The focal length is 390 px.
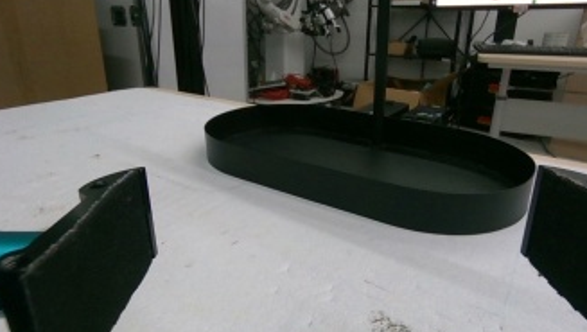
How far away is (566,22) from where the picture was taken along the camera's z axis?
2.648 metres

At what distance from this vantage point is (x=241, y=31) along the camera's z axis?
2733 millimetres

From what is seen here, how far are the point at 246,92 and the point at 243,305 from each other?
9.204 feet

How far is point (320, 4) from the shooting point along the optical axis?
3.104 m

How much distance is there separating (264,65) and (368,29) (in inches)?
37.85

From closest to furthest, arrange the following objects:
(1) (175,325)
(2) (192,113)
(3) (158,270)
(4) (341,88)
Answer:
(1) (175,325) < (3) (158,270) < (2) (192,113) < (4) (341,88)

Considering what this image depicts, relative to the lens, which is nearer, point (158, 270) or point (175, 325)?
point (175, 325)

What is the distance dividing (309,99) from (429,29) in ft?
3.681

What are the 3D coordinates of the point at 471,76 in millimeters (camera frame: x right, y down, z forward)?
(1237, -626, 2700)

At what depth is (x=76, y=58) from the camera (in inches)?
75.26

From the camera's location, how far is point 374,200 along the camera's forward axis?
0.263m

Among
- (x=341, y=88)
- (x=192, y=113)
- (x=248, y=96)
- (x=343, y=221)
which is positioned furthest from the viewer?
(x=341, y=88)

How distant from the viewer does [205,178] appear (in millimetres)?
337

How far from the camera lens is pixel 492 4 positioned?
1514mm

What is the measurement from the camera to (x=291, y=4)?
2989mm

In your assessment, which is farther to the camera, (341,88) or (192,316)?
(341,88)

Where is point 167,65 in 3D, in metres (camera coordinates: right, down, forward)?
(-0.606, -0.486, 1.884)

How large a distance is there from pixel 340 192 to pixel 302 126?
0.192 meters

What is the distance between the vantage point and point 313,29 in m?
3.162

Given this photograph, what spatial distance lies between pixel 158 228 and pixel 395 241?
15.4 cm

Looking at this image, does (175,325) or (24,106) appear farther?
(24,106)

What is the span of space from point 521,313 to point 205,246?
173mm

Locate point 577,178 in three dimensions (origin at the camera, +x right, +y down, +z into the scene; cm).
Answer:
(6.2, 0.3, 8.4)
